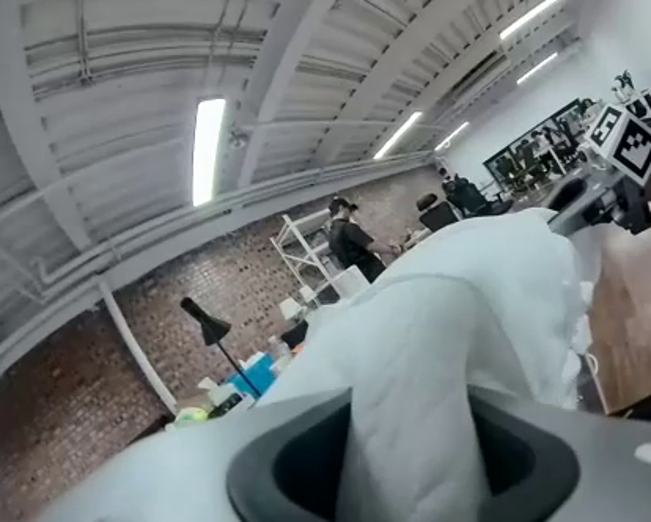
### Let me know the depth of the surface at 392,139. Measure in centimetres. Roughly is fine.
371

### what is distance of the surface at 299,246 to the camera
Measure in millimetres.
3707

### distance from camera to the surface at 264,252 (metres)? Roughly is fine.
3.47

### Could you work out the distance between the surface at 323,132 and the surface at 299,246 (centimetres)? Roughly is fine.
180

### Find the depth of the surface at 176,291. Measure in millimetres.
2765

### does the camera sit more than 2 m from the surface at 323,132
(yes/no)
yes

